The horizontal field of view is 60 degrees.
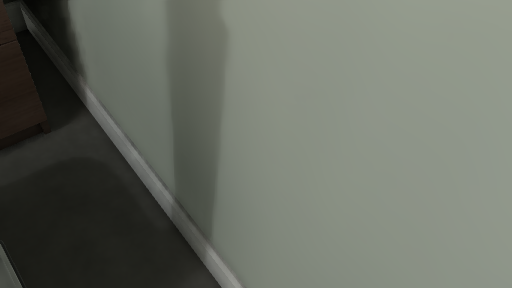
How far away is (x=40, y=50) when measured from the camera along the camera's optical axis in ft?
4.65

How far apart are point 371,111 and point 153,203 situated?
32.59 inches

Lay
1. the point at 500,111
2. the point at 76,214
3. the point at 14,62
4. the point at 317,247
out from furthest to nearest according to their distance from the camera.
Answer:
the point at 76,214
the point at 14,62
the point at 317,247
the point at 500,111

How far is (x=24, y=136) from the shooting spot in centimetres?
118.7

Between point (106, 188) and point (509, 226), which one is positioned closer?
point (509, 226)

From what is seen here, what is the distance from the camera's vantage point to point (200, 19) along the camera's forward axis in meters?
0.57

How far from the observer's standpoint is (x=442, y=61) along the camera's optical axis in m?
0.32

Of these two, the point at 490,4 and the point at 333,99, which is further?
the point at 333,99

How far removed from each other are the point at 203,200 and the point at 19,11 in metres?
1.00

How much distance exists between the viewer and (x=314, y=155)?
0.50 meters

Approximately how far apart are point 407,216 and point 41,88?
3.968 feet

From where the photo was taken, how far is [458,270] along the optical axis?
401mm

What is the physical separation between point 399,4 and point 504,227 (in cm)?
18.7

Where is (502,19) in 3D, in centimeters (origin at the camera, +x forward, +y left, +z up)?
(27.3, -15.1, 7.6)

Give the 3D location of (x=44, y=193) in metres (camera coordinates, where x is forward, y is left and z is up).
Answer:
(1.103, 0.525, -0.123)

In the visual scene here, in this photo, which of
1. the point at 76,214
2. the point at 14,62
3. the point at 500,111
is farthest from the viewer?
the point at 76,214

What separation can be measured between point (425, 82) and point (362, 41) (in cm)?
6.4

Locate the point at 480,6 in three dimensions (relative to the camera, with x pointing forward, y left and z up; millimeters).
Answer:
(280, -141, 87)

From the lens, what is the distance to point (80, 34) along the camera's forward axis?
104.6cm

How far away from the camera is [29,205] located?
3.539ft

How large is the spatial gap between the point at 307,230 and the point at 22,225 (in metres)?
0.77

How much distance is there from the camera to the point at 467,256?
384mm
